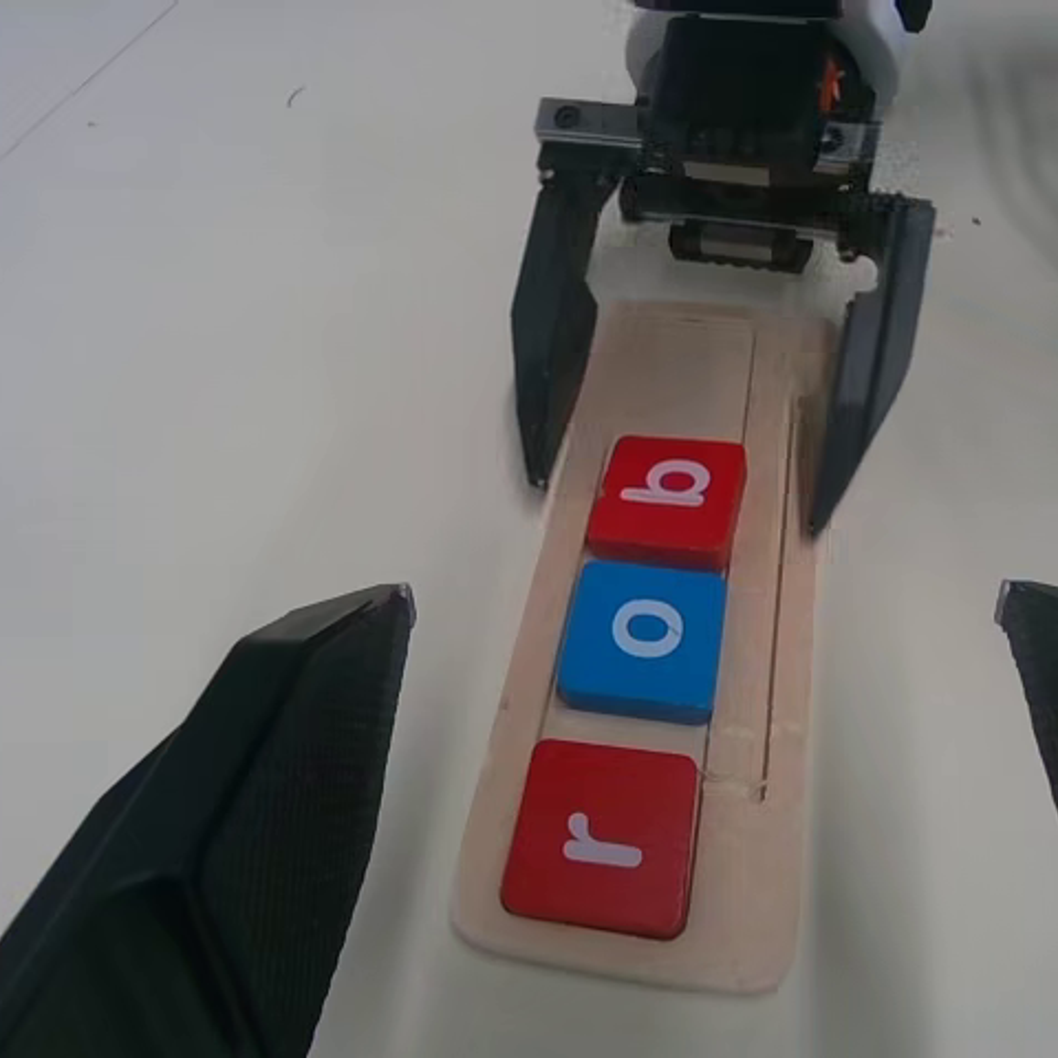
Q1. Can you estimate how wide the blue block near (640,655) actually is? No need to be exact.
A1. Something like 30 millimeters.

